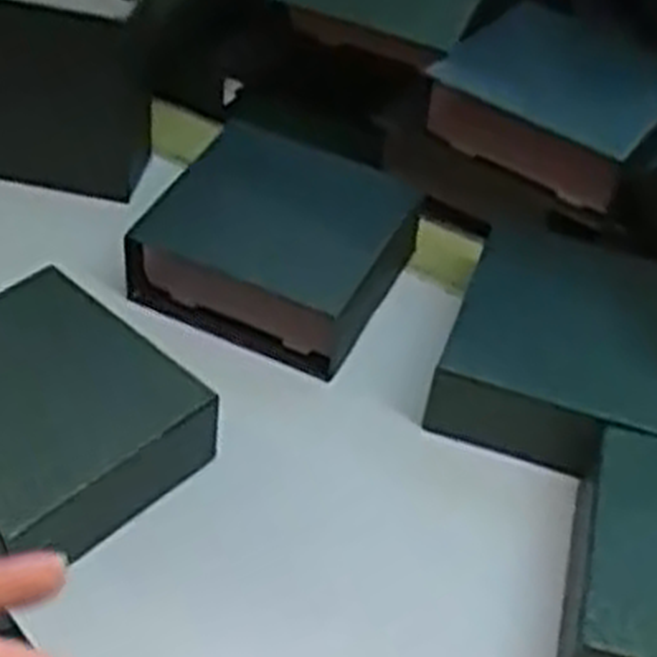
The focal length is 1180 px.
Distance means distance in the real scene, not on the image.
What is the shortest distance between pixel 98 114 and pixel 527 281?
22.1cm

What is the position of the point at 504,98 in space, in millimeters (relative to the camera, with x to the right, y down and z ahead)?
(73, -95, 501)

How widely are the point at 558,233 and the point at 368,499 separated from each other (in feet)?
0.504

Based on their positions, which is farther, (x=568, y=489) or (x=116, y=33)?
(x=116, y=33)

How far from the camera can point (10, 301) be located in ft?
1.408

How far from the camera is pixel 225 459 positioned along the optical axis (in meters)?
0.428

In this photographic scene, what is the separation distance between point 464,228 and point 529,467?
0.446 feet

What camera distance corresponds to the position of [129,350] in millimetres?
409

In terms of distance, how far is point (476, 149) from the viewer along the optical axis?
0.523 meters

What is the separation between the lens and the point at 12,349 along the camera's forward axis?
16.11 inches

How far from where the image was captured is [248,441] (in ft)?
1.434

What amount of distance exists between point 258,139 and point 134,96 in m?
0.082

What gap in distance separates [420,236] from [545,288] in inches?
2.97

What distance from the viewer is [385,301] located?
495 millimetres

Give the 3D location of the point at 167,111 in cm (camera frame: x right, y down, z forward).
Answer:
(-7.5, -10.0, 55.3)

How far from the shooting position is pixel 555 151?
499 mm

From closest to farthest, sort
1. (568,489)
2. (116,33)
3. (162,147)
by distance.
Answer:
1. (568,489)
2. (116,33)
3. (162,147)

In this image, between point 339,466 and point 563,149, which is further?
point 563,149

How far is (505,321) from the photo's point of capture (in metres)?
0.446

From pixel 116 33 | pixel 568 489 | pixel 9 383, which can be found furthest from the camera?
pixel 116 33

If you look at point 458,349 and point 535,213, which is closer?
point 458,349

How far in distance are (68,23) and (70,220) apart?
3.20 inches

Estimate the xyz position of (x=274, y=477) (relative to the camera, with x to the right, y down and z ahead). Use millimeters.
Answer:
(-19, 54, 426)
